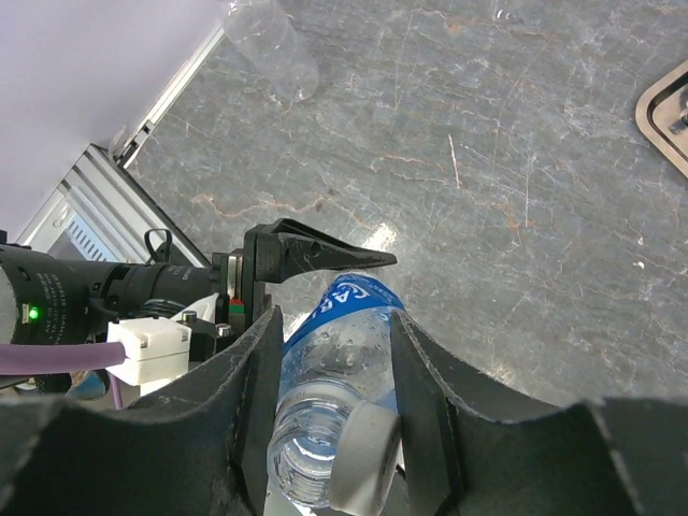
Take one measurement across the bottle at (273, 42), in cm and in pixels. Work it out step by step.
True span ≈ 5.9 cm
Edges: (249, 58), (294, 29)
Span in pixels = sqrt((294 - 249)^2 + (58 - 29)^2) = 54 px
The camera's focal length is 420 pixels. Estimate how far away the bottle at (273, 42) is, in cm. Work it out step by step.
Distance = focal length * true span / span in pixels = 420 * 5.9 / 54 = 45.9 cm
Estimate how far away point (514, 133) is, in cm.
49.2
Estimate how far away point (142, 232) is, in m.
0.613
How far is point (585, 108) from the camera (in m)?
0.474
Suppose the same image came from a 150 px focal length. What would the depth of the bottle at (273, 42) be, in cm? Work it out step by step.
Distance = focal length * true span / span in pixels = 150 * 5.9 / 54 = 16.4 cm
